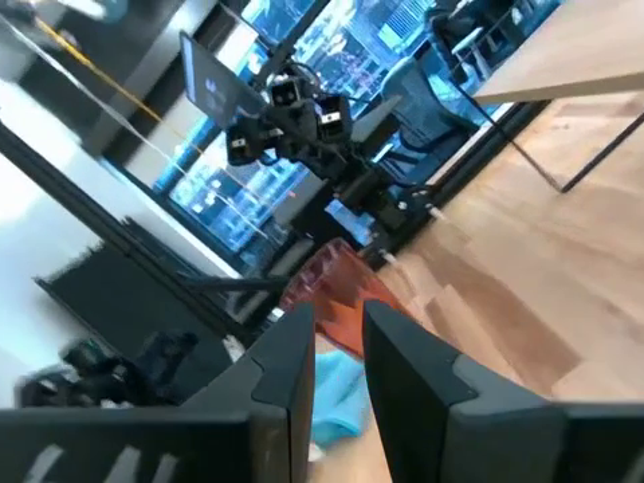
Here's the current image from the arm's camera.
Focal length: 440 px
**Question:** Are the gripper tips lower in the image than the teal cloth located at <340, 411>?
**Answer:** No.

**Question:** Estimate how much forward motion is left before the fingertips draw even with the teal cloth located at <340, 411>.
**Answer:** 286 millimetres.

